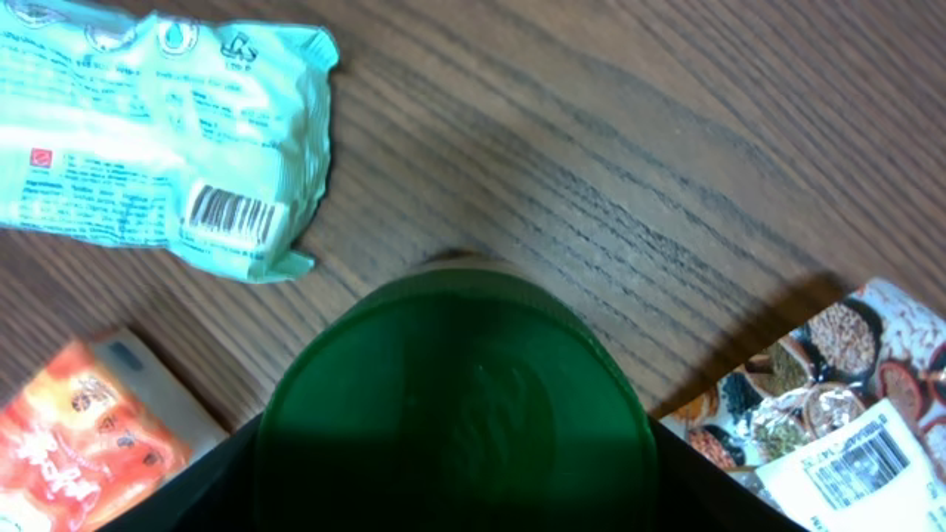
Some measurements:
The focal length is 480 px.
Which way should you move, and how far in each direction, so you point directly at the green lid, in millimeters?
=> 2 left; 21 up
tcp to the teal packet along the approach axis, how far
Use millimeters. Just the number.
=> 64
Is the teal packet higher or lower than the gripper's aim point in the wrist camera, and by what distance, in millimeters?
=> 56 up
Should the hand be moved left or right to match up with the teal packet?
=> left
